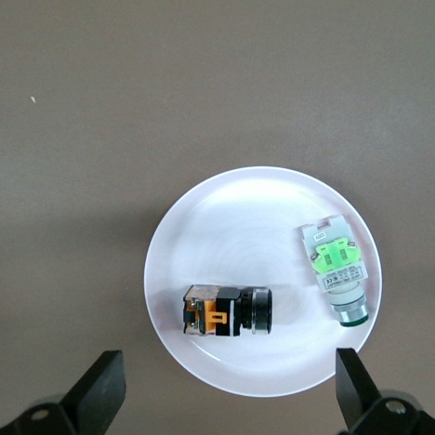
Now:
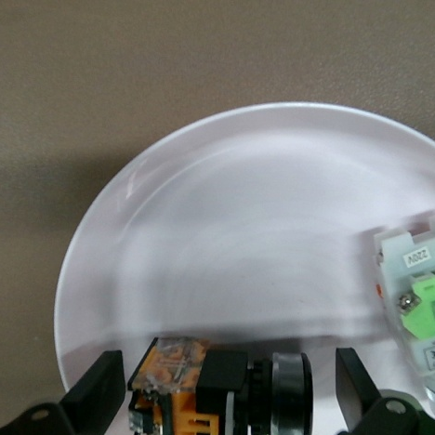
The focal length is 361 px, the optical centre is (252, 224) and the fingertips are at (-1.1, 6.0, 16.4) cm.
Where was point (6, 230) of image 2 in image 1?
[110, 243]
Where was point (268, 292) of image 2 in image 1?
[251, 260]
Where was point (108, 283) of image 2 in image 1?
[168, 260]
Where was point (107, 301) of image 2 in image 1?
[167, 268]
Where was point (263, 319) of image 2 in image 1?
[249, 275]
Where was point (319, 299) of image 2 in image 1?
[277, 263]
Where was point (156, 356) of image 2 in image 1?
[194, 290]
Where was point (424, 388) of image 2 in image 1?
[330, 306]
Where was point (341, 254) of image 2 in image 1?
[288, 238]
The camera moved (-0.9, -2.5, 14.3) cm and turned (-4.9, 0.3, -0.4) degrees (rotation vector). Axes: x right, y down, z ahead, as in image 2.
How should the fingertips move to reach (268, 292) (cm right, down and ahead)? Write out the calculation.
In image 1: (251, 260)
Lens distortion: small
Corrected for the turn = (251, 260) rotated by (4.9, -0.3, 0.4) degrees = (249, 229)
Shift in y = 229 - 292 = -63 px
Pixels from centre = 229 - 224 = 5 px
Depth = (focal length * move down - pixels from centre * move ahead) / shift = (361 * (-2.5) - 5 * 14.3) / (-63) = (-902.5 - 71.5) / (-63) = -974 / (-63) = 15.5 cm
Right of the camera = (x - centre x) * depth / focal length = (268 - 252) * 15.5 / 361 = 0.7 cm
Down from the camera = (y - centre y) * depth / focal length = (292 - 224) * 15.5 / 361 = 2.9 cm
Offset = (right, down, depth) - fingertips = (0.7, 2.9, 15.5) - (-1.1, 6.0, 16.4) = (1.8, -3.1, -0.9) cm
Between the fingers? no
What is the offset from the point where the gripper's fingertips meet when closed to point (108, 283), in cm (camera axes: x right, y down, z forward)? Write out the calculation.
In image 1: (168, 260)
Lens distortion: small
Corrected for the turn = (168, 260) rotated by (4.9, -0.3, 0.4) degrees = (166, 228)
Shift in x = 166 - 108 = 58 px
Pixels from centre = 166 - 252 = -86 px
Depth = (focal length * move right - pixels from centre * move ahead) / shift = (361 * (-0.9) - (-86) * 14.3) / 58 = (-324.9 - (-1229.8)) / 58 = 904.9 / 58 = 15.6 cm
Right of the camera = (x - centre x) * depth / focal length = (108 - 252) * 15.6 / 361 = -6.2 cm
Down from the camera = (y - centre y) * depth / focal length = (283 - 224) * 15.6 / 361 = 2.5 cm
Offset = (right, down, depth) - fingertips = (-6.2, 2.5, 15.6) - (-1.1, 6.0, 16.4) = (-5.1, -3.5, -0.8) cm
Between the fingers? no
